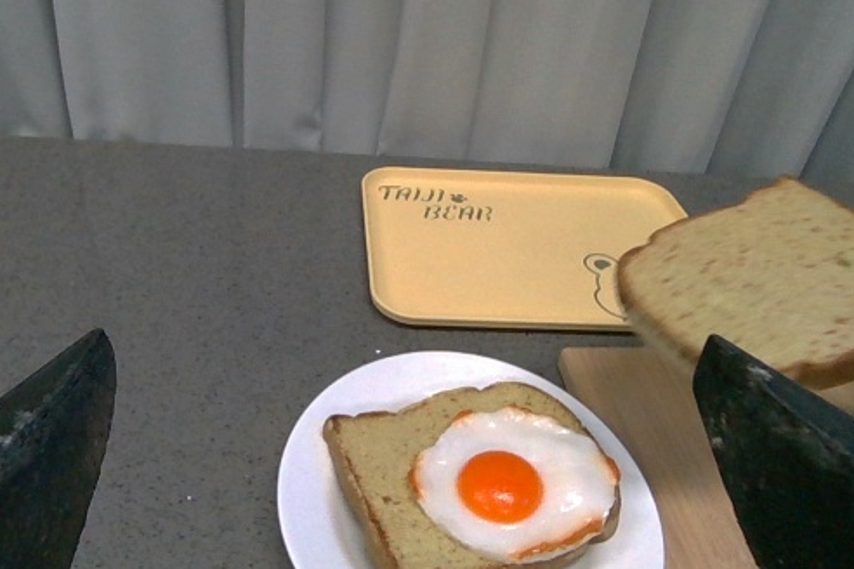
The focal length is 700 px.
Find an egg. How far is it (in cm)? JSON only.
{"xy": [519, 486], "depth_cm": 33.0}
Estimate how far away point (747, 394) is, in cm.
8.7
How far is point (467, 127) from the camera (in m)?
0.728
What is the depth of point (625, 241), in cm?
63.4
